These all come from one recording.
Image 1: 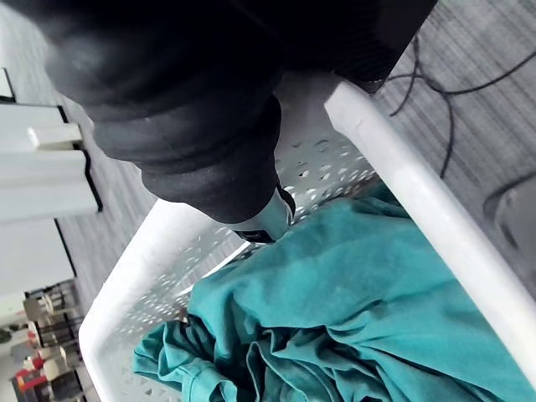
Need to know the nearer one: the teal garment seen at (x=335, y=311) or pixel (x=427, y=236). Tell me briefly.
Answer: Looks like pixel (x=427, y=236).
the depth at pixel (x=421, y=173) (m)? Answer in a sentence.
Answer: It's roughly 0.076 metres from the lens.
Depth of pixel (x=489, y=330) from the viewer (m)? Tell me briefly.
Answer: Estimated at 0.106 metres.
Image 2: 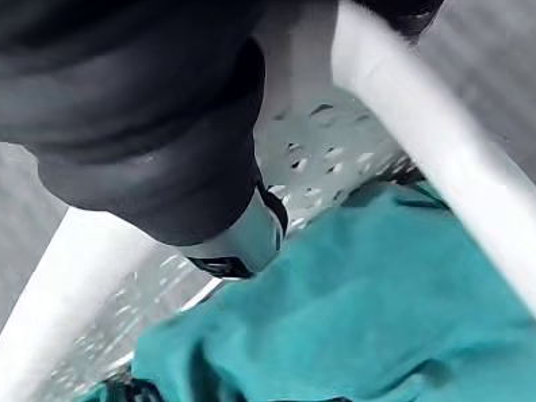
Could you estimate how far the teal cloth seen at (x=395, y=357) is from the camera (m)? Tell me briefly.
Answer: Estimated at 0.146 metres.
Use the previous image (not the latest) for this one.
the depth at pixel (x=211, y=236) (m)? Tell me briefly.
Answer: Estimated at 0.126 metres.
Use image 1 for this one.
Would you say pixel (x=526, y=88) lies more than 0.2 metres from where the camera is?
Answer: yes
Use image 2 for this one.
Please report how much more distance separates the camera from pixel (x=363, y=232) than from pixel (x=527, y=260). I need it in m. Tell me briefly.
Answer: Roughly 0.079 metres.
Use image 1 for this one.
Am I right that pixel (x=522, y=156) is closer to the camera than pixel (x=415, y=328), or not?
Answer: no
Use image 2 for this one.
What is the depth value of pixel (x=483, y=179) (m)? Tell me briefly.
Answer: Looks like 0.075 metres.
